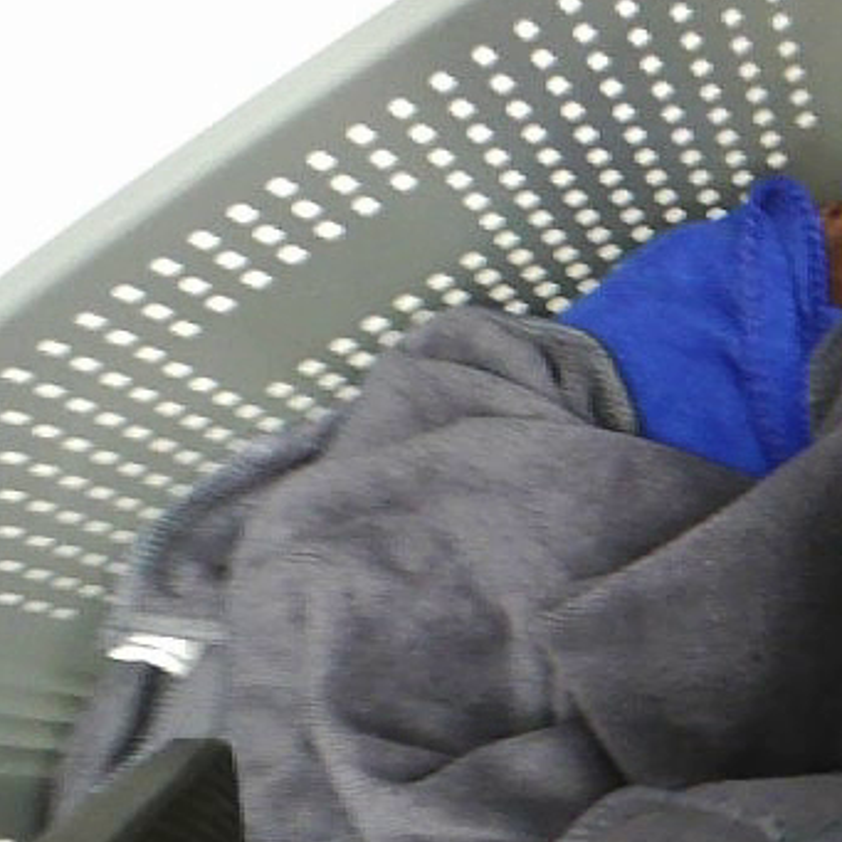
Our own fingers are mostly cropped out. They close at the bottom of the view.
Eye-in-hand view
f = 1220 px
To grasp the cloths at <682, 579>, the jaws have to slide right.
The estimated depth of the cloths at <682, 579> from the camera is 245 millimeters.
